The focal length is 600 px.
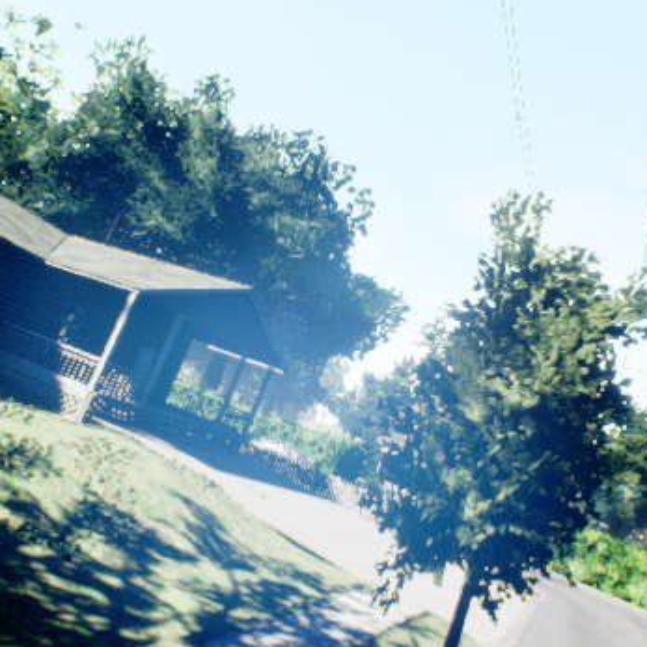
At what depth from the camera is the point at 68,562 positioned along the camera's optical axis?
325 inches

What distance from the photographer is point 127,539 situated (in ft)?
32.5

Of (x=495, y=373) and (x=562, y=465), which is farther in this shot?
(x=495, y=373)

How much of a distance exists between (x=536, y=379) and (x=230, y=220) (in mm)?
68891

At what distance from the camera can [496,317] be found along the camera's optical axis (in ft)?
25.1

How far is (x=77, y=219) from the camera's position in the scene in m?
71.6

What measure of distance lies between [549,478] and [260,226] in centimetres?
6504

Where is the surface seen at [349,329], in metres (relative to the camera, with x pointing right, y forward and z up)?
(3.43, 75.12, -0.73)

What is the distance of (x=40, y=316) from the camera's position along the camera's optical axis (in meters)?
22.5

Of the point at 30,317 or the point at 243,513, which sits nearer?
the point at 243,513

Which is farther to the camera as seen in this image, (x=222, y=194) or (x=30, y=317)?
(x=222, y=194)

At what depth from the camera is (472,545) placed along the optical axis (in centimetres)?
621

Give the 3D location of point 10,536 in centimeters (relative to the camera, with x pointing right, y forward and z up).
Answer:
(-424, 827, -289)

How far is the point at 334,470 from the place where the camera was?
4558cm

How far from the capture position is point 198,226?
7087 centimetres

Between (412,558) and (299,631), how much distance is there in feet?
9.41

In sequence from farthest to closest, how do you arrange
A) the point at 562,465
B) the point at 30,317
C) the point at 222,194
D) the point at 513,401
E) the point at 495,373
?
the point at 222,194
the point at 30,317
the point at 495,373
the point at 513,401
the point at 562,465

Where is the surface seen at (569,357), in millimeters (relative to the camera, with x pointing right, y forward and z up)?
(2648, 6308, -362)

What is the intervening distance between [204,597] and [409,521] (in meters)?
3.68

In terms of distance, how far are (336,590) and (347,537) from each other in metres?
6.85

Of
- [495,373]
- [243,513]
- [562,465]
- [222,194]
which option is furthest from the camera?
[222,194]

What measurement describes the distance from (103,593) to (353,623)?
4.51m

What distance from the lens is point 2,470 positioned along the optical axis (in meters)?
9.60
